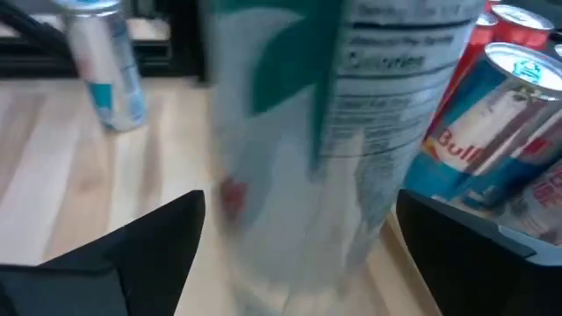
> Specify the displacement of the fingertips to the red can near [483, 33], resolved along the gripper's left-right, up-down and forward-back axes. Report lengths in cm. Number only. Use signs: + is right and up and forward.
[17, 7, 17]
> In 3D, how far are the fingertips from the blue canned beverage near [483, 153]? Report lengths in cm. Number only.
15
